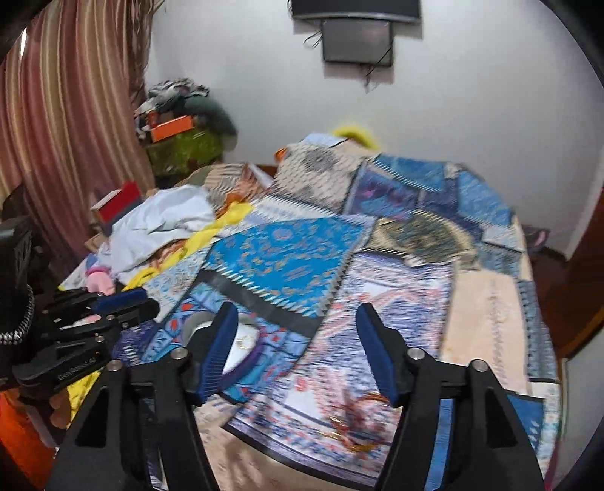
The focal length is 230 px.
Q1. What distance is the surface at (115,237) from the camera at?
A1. 67.8 cm

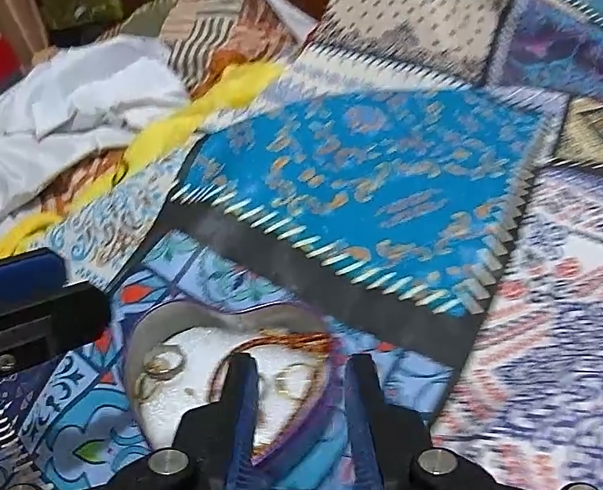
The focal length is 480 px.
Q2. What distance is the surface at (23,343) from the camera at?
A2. 11.0 cm

